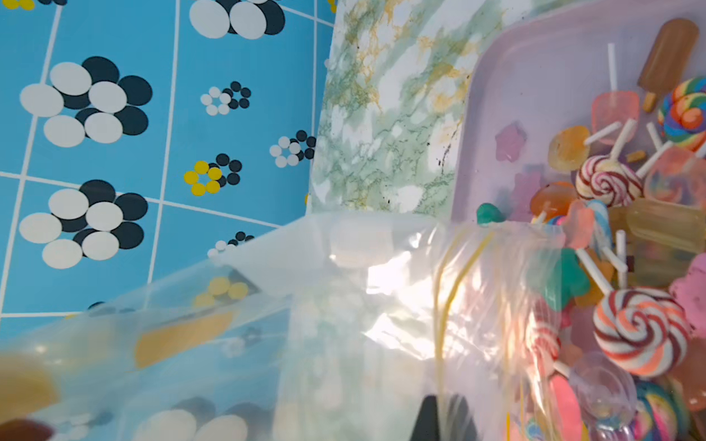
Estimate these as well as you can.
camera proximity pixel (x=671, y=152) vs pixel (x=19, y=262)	pixel (x=671, y=152)
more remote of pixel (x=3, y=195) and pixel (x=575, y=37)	pixel (x=3, y=195)
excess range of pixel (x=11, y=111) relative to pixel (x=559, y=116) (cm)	32.9
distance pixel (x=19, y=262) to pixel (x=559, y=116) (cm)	61.8
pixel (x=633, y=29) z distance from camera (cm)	14.9
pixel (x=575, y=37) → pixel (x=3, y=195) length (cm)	61.7
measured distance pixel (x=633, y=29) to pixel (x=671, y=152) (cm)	6.5
